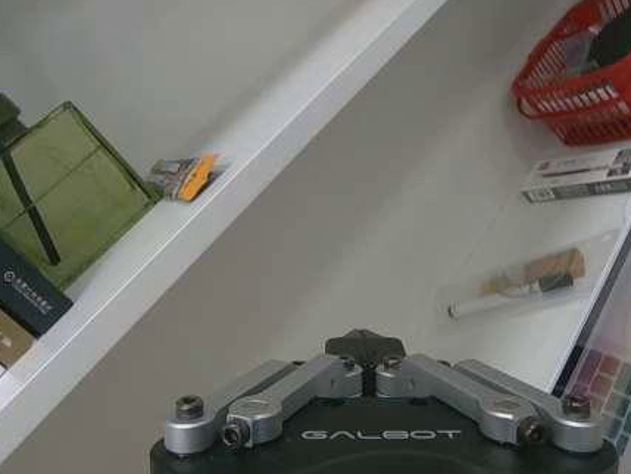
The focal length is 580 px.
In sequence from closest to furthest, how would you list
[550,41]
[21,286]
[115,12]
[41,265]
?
1. [21,286]
2. [41,265]
3. [115,12]
4. [550,41]

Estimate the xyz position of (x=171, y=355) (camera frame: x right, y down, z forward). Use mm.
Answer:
(-134, 109, 545)

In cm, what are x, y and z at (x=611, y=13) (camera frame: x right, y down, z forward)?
(43.3, -32.7, 81.8)

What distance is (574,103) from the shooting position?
69.5 centimetres

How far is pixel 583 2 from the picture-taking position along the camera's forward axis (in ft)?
2.724

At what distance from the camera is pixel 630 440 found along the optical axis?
35.6cm

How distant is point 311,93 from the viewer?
0.357 meters

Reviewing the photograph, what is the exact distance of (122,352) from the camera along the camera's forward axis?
1.715ft

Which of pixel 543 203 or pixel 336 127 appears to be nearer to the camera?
pixel 336 127

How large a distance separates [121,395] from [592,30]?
79.7 cm

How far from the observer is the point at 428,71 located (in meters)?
0.712

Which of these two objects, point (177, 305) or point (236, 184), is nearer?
point (236, 184)

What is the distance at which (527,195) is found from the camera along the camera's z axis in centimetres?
73.6

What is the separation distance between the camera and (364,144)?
0.660m

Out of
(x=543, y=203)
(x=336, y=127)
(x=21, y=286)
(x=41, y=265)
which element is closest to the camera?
(x=21, y=286)

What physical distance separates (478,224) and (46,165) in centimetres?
54.6

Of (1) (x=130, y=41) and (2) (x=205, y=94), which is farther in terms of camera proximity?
(2) (x=205, y=94)

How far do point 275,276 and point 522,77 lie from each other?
0.454m

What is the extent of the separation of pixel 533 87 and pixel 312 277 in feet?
1.225

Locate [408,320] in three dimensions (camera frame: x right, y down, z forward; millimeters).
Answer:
(110, 99, 692)

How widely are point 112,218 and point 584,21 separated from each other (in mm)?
762

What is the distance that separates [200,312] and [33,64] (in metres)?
0.262

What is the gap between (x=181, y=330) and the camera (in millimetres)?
550
